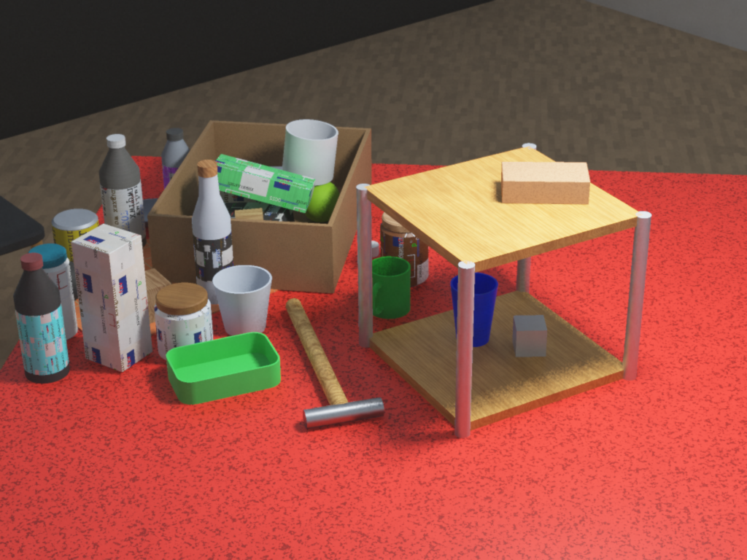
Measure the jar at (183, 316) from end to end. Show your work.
Actual span ≈ 9.6 cm
Opposite edges: (180, 282), (186, 345)
Span in the image = √((186 - 180)² + (345 - 282)²) = 63 px
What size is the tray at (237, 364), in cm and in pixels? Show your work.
Actual span ≈ 16.3 cm
Opposite edges: (168, 379), (278, 356)
Span in the image = √((278 - 168)² + (379 - 356)²) = 112 px
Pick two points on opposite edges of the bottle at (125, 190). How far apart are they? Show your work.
Actual span ≈ 6.5 cm
Opposite edges: (101, 193), (140, 189)
Span in the image = √((140 - 101)² + (193 - 189)²) = 39 px
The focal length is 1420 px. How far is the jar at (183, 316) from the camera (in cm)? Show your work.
Distance from the camera = focal length · actual span / span in the image = 1420 · 9.6 / 63 = 216.4 cm
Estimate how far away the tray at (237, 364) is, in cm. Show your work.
Distance from the camera = focal length · actual span / span in the image = 1420 · 16.3 / 112 = 206.7 cm
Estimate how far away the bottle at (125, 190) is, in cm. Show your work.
Distance from the camera = focal length · actual span / span in the image = 1420 · 6.5 / 39 = 236.7 cm
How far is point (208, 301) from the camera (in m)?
2.110
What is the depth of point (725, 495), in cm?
182.2
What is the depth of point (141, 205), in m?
2.407
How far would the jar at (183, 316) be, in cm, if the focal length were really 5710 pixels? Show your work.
Distance from the camera = focal length · actual span / span in the image = 5710 · 9.6 / 63 = 870.1 cm
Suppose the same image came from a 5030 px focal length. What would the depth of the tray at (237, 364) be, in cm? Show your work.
Distance from the camera = focal length · actual span / span in the image = 5030 · 16.3 / 112 = 732.0 cm
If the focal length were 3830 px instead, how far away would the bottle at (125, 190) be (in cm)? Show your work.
Distance from the camera = focal length · actual span / span in the image = 3830 · 6.5 / 39 = 638.3 cm
